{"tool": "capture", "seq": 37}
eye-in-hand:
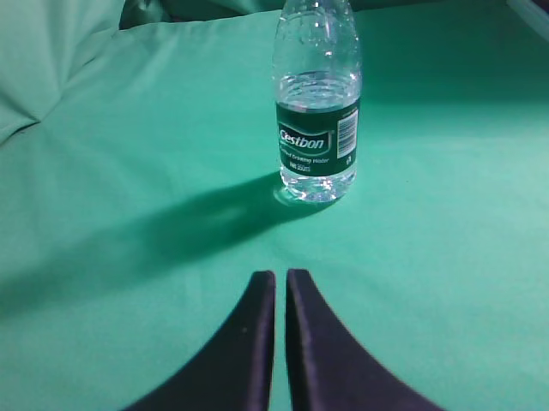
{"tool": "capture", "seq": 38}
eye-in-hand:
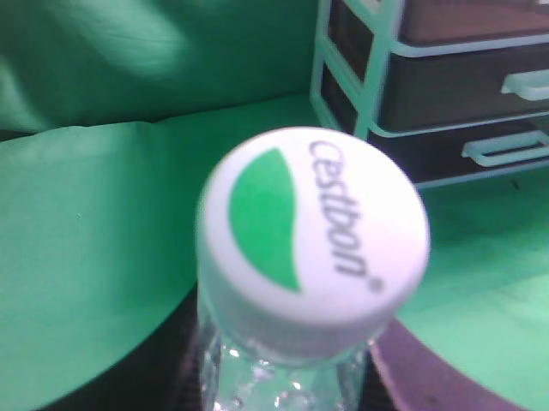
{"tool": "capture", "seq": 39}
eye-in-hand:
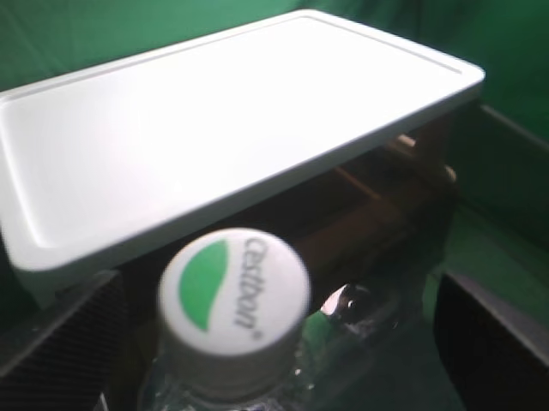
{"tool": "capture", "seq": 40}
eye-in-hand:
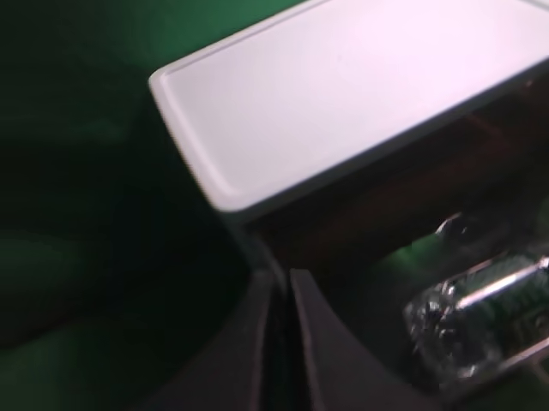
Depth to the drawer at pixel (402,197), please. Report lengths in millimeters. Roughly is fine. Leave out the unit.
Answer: 372
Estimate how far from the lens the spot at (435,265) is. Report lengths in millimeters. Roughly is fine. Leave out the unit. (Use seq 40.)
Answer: 479
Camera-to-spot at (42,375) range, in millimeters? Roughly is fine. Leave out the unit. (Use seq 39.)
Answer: 82
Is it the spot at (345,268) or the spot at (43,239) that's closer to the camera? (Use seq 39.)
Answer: spot at (43,239)
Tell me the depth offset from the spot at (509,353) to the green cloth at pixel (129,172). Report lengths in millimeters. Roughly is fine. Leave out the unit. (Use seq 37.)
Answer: 161
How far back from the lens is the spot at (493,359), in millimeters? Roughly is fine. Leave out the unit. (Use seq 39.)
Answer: 92
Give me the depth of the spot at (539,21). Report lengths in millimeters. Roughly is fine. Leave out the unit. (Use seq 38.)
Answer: 389
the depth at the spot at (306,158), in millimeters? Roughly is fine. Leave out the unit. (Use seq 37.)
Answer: 293
